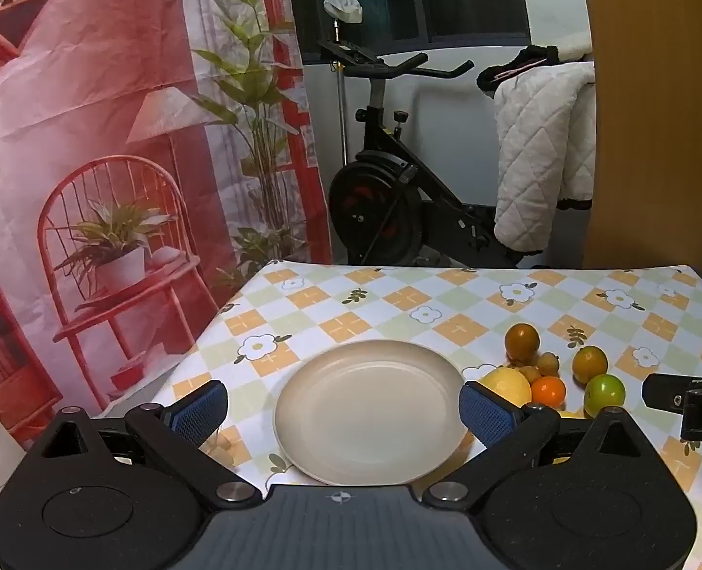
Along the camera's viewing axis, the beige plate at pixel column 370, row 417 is 35 cm out.
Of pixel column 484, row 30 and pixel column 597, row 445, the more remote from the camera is pixel column 484, row 30.
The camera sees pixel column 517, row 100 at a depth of 80 cm.
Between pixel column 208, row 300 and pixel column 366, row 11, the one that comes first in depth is pixel column 208, row 300.
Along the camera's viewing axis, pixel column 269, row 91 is 97 cm out.
